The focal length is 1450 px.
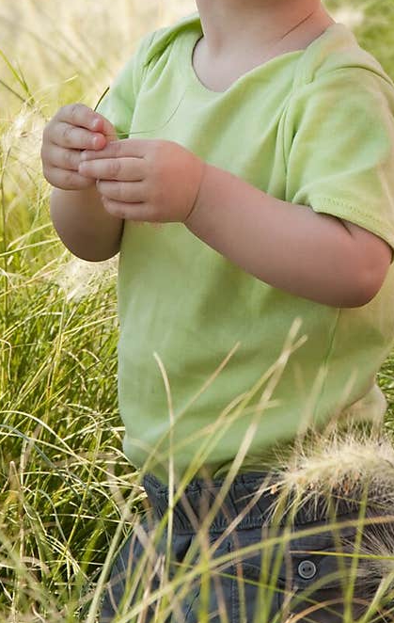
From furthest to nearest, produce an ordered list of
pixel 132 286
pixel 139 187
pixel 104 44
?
pixel 104 44 → pixel 132 286 → pixel 139 187

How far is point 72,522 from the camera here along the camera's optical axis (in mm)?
2084

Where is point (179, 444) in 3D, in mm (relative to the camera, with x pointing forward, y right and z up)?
(1620, -20, -148)

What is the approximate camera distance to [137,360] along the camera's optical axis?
175 centimetres

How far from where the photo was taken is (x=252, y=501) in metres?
1.62

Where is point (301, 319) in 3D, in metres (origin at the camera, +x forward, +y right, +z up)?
(1.63, 0.12, -0.01)

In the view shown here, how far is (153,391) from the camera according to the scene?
1.75m

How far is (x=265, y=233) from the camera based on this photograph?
1508mm

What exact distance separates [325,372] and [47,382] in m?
0.64

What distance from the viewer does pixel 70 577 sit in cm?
192

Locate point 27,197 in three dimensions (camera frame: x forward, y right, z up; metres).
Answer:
(2.66, -0.31, 0.21)

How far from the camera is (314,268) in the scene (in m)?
1.51

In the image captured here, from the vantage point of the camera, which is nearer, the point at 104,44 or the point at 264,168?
the point at 264,168

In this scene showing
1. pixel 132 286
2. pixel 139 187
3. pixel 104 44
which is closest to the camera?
pixel 139 187

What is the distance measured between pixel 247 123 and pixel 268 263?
0.68ft

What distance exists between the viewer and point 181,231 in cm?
168

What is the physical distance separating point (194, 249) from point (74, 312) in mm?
532

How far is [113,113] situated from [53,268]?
0.46m

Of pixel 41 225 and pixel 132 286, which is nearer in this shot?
pixel 132 286

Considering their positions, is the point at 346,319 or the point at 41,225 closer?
the point at 346,319

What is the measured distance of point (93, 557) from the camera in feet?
6.80

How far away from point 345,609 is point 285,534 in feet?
0.37

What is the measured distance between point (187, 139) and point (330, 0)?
102 inches
